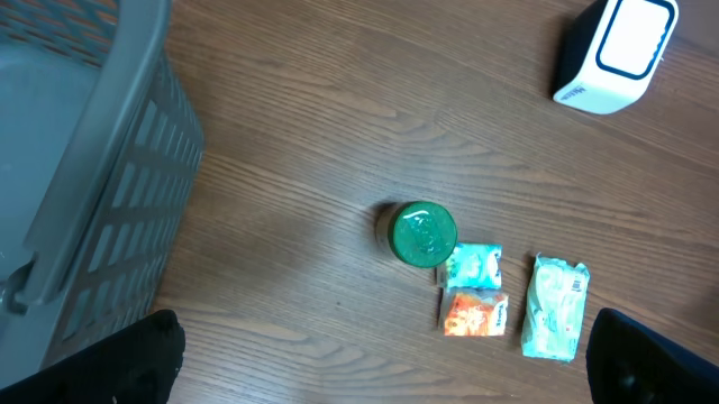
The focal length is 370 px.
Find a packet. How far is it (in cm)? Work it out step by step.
Position in the image: (560, 279)
Opposite edges: (547, 358), (562, 260)
Apparent size = √((562 - 547)² + (358 - 260)²) = 99 px
Real size ≈ 11.8 cm
Depth = focal length · real size / apparent size = 370 · 11.8 / 99 = 44.1 cm
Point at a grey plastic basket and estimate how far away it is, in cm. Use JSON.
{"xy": [103, 144], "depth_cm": 13.4}
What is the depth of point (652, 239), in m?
0.493
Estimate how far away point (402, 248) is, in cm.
35.0
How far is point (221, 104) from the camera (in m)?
0.411
